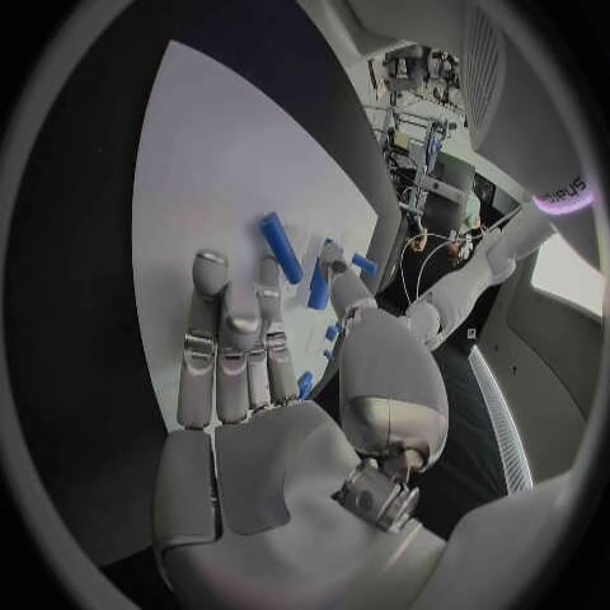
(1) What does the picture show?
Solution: A grey robotic hand reaches over a white surface with several blue pieces on it, with another robot arm and equipment in the background.
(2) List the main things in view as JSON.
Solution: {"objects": ["robotic hand", "blue pieces", "white work surface", "robot arm", "cables", "background equipment"]}
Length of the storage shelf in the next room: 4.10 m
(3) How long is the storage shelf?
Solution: The storage shelf is 4.10 m long.
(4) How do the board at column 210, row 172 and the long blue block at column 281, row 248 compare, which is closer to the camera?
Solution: board
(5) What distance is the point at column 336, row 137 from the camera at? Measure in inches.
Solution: 5.6
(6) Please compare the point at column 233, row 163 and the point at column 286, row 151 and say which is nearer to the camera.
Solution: point at column 233, row 163
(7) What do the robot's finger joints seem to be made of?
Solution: Shiny, silvery metal
